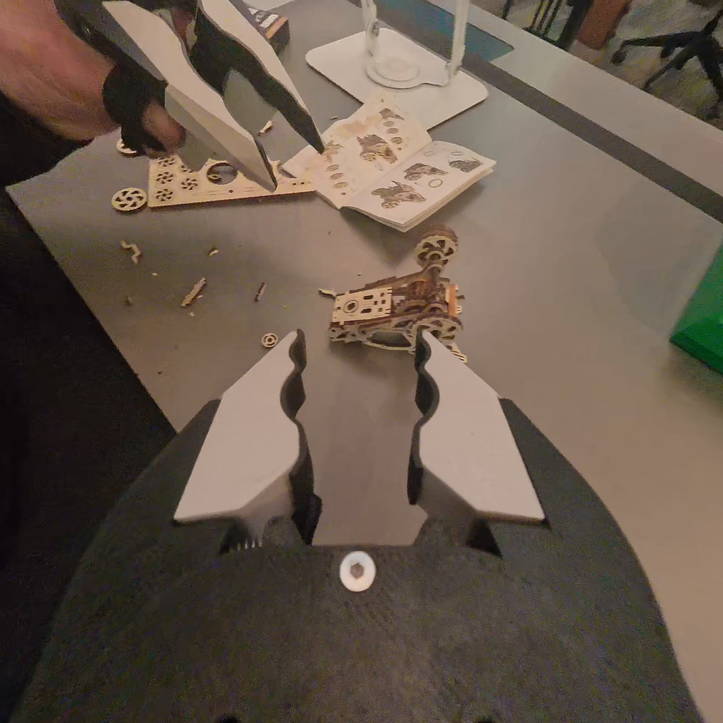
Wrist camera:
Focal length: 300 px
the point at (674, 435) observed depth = 9.5 in
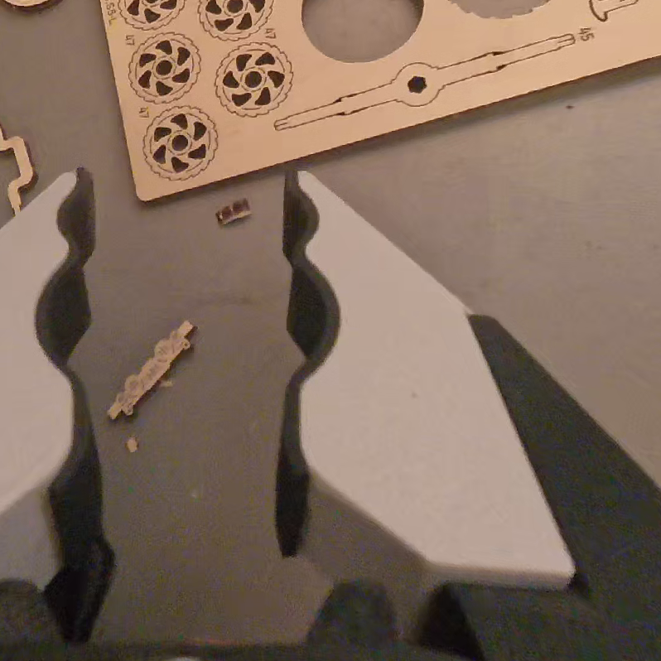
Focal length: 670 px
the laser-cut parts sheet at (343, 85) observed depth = 6.9 in
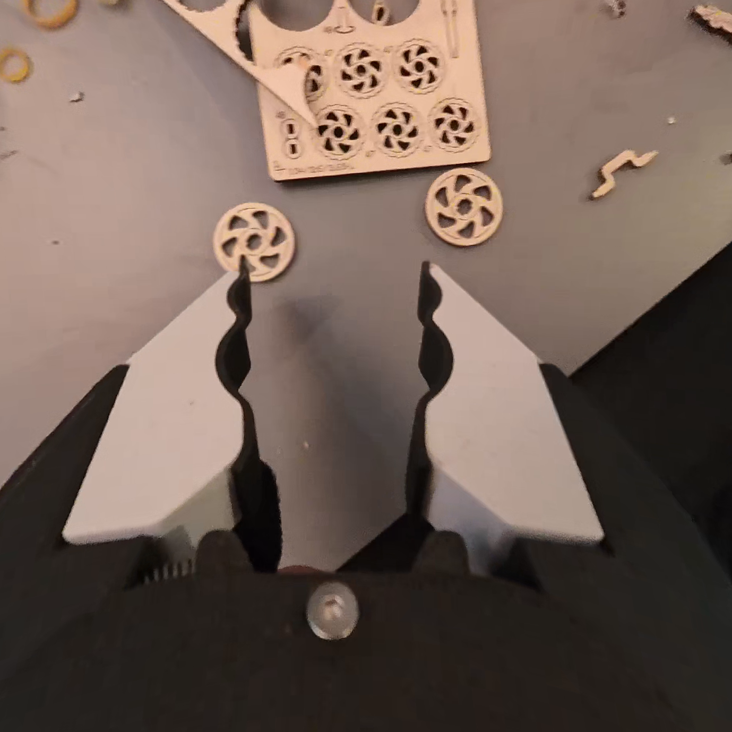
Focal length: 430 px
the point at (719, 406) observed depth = 7.7 in
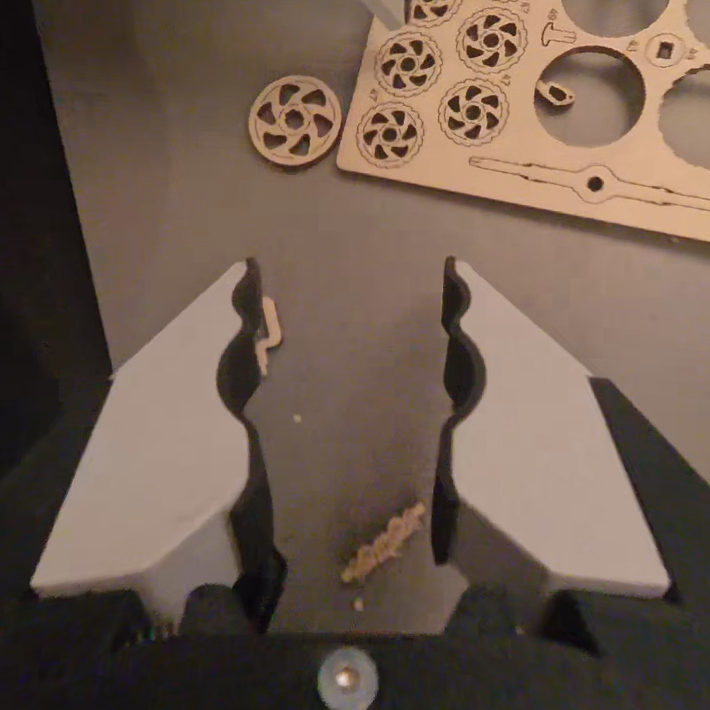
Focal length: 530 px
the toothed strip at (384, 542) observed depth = 6.3 in
